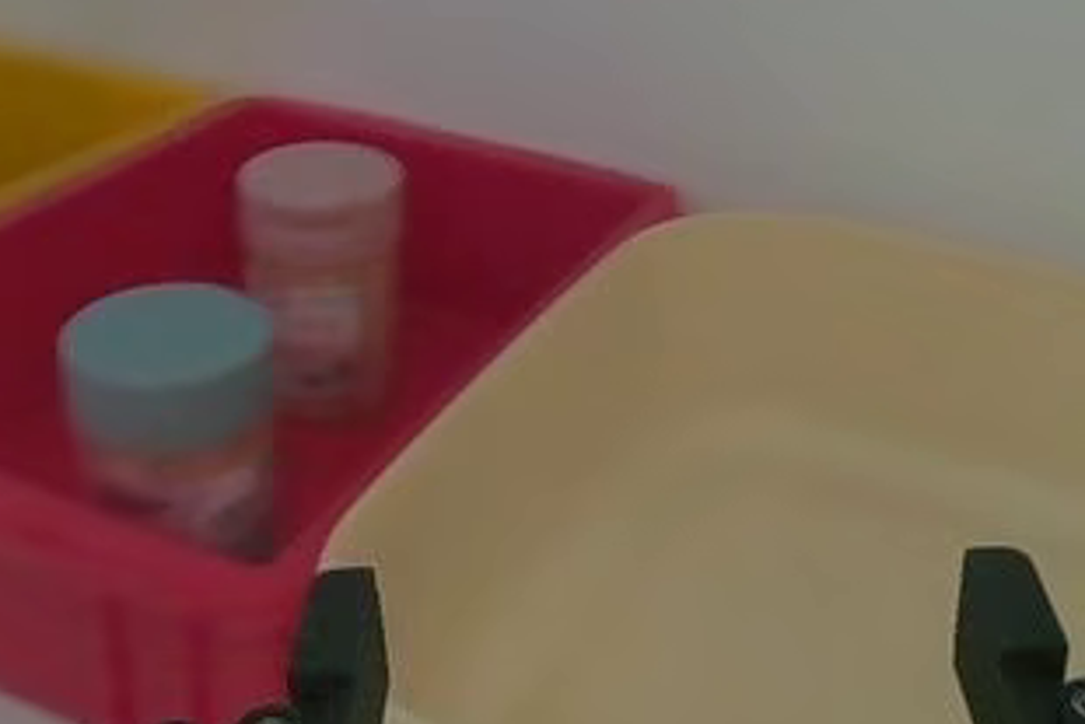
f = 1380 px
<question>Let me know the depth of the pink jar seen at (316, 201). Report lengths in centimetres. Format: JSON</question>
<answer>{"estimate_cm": 41.1}</answer>
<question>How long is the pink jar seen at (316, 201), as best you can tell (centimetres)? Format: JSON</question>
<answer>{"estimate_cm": 8.6}</answer>
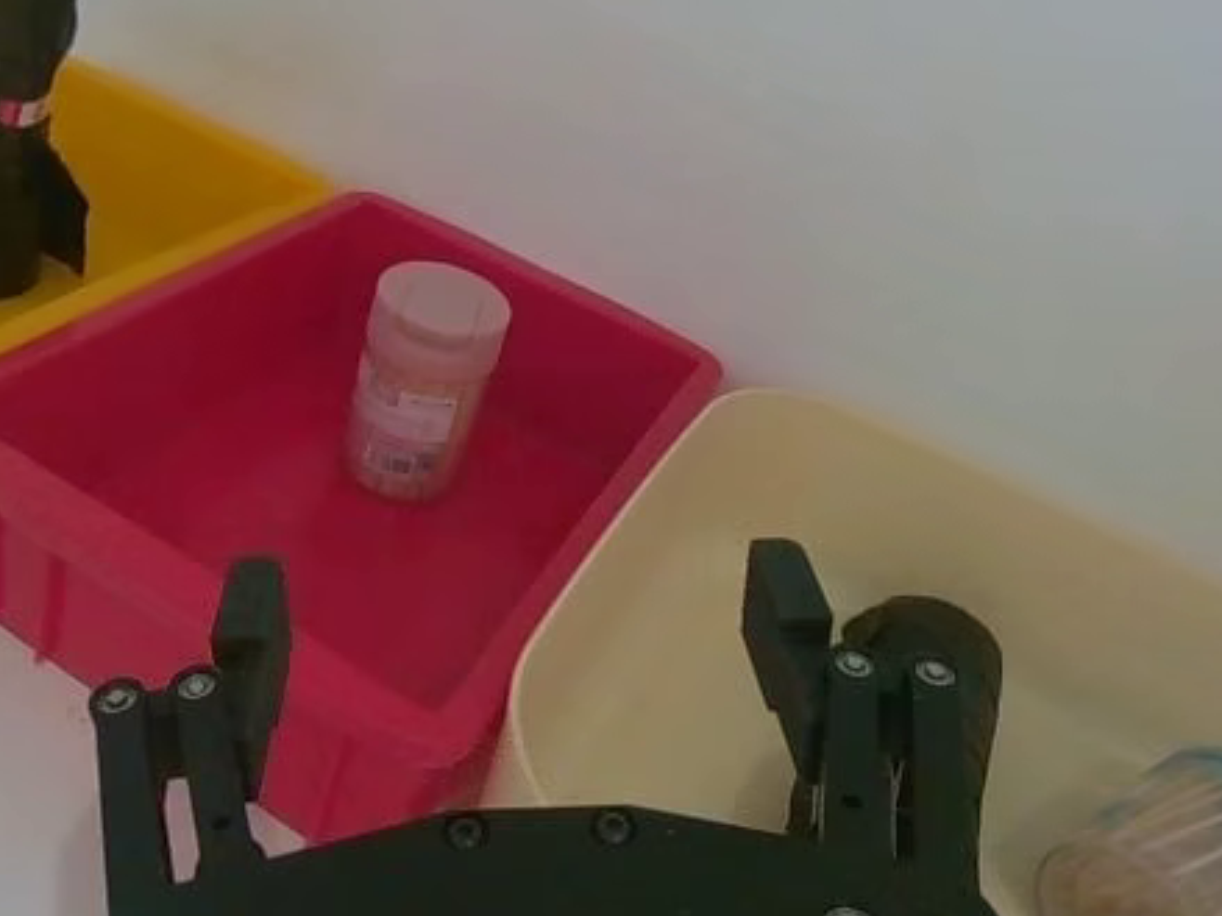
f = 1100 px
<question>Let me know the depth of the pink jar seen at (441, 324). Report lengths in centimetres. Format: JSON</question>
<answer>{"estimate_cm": 38.0}</answer>
